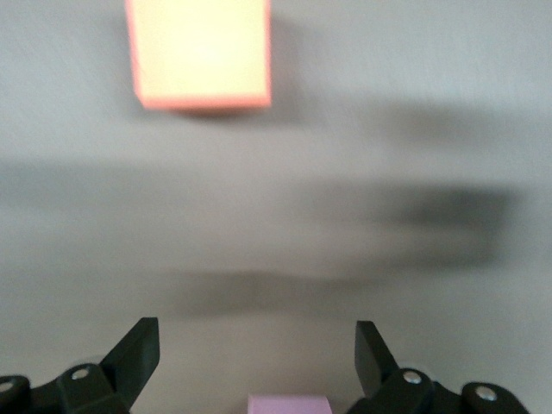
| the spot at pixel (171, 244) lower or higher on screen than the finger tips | higher |
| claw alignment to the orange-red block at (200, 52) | 25 millimeters to the left; 135 millimeters up |
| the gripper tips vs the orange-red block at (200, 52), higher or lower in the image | lower |
